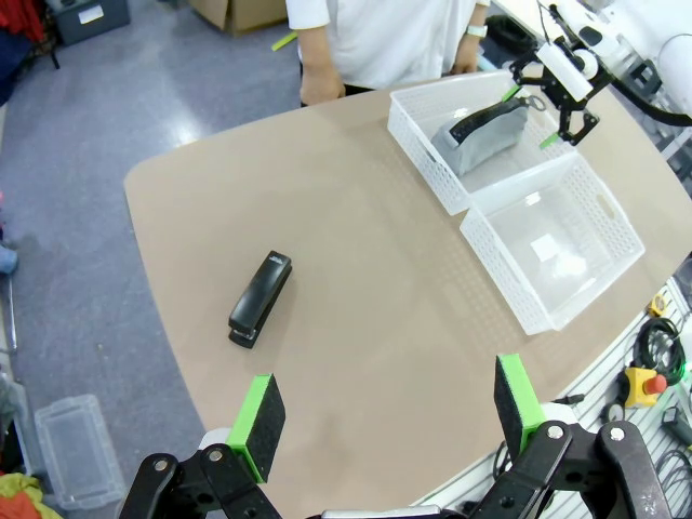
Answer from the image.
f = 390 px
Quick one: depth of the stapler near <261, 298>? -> About 434 mm from the camera.
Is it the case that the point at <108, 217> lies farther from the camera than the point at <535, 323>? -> Yes
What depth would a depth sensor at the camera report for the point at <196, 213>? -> The depth is 522 mm.
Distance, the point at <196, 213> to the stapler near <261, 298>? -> About 183 mm, straight-line.
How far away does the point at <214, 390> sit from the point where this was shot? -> The depth is 434 mm.
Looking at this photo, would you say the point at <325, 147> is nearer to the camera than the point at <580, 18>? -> No
